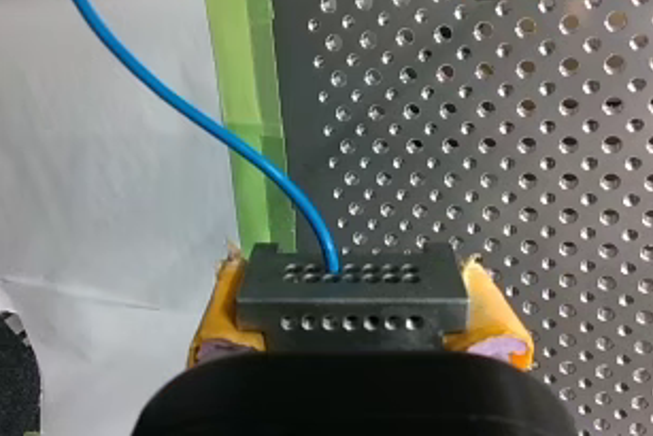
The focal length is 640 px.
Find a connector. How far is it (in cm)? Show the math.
Location: (356, 275)
Edges: (237, 296), (466, 296)
Span in the image = 466 - 237 = 229 px
True span ≈ 4.1 cm
Depth = focal length × true span / span in the image = 640 × 4.1 / 229 = 11.5 cm
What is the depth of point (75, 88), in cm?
43.1
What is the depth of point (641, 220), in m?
0.332
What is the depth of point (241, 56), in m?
0.371
